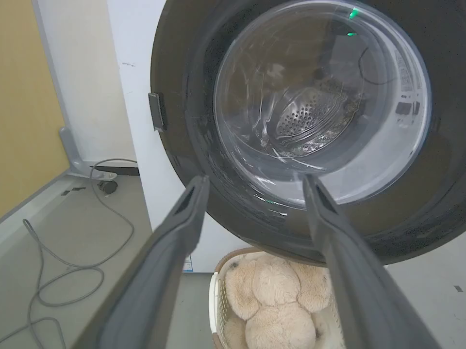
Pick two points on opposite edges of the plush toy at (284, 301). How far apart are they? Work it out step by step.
True span ≈ 19.8 cm
Edge pixels: (228, 301), (329, 301)
Span in pixels = 329 − 228 = 101 px
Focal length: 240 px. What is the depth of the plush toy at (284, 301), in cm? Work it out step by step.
Distance = focal length × true span ÷ span in pixels = 240 × 19.8 ÷ 101 = 47.0 cm
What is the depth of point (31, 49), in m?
0.715
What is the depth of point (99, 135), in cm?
95.5
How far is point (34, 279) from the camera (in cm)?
59.9
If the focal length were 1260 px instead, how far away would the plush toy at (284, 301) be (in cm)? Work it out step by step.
Distance = focal length × true span ÷ span in pixels = 1260 × 19.8 ÷ 101 = 247.0 cm
